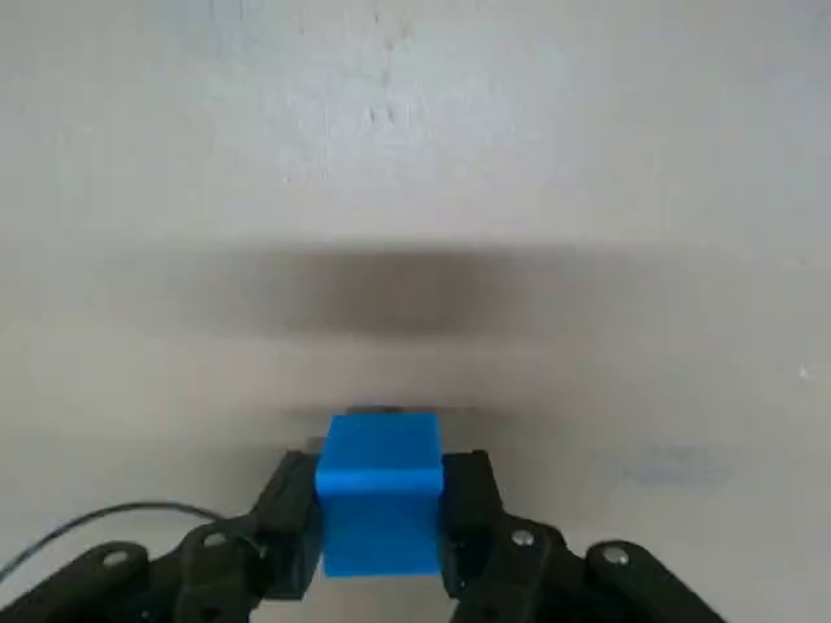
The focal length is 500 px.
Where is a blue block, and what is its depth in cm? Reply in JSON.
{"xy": [379, 479], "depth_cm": 12.2}
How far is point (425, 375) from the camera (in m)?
0.17
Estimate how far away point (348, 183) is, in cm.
15.8
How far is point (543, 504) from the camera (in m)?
0.19
